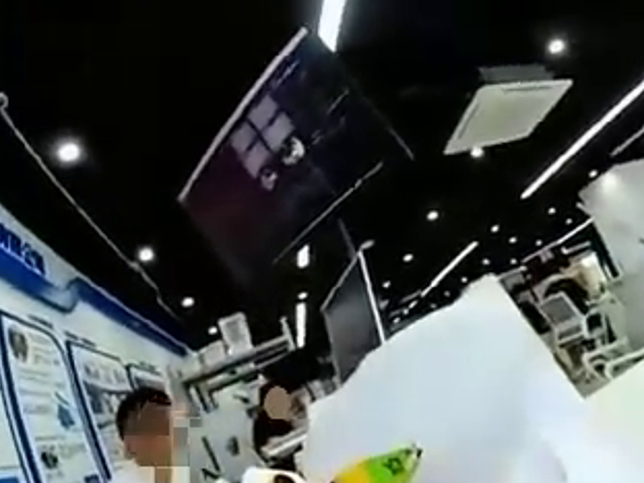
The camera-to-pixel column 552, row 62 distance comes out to 2.90 metres.
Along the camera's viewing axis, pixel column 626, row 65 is 2.92 metres out.
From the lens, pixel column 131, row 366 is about 3.65 metres away.
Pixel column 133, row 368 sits 3.68 metres from the camera.
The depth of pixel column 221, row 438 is 4.12 metres.
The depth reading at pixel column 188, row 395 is 5.05 metres.
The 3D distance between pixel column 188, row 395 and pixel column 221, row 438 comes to 1.13 metres.
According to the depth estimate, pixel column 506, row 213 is 4.62 metres from the camera.
